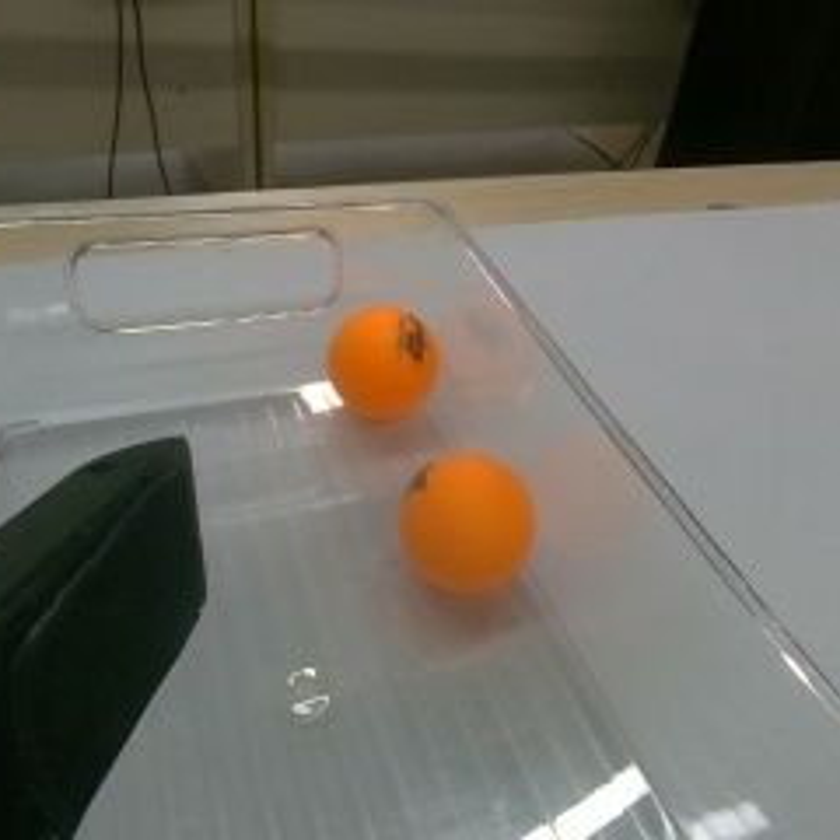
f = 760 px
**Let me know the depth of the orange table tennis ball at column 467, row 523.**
20.9 centimetres

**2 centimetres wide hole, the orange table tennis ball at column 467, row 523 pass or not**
No

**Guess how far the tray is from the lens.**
21.6 centimetres

